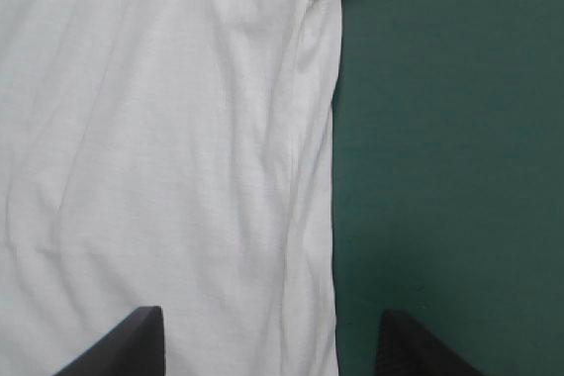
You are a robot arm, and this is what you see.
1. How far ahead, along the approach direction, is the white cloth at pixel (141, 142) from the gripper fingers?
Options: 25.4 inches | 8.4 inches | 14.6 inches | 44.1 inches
8.4 inches
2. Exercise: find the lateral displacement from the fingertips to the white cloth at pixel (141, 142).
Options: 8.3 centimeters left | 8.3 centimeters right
8.3 centimeters left
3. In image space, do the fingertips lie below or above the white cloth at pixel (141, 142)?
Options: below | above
below
